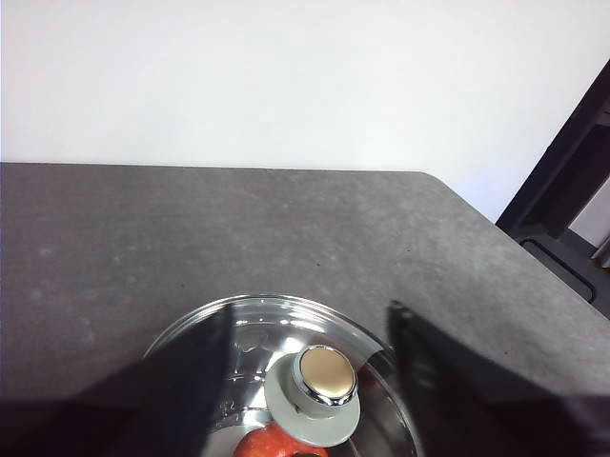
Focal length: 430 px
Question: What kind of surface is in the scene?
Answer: A plain dark tabletop

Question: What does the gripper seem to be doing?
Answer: Reaching toward a round metal container

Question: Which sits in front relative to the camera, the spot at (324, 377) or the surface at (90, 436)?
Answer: the surface at (90, 436)

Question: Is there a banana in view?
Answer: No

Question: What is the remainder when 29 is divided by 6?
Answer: The remainder is 5.

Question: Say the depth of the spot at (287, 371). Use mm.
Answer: 292 mm

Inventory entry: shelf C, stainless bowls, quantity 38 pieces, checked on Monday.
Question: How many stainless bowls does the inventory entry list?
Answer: The entry lists 38 pieces.

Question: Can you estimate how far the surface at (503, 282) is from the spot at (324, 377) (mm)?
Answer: 708 mm

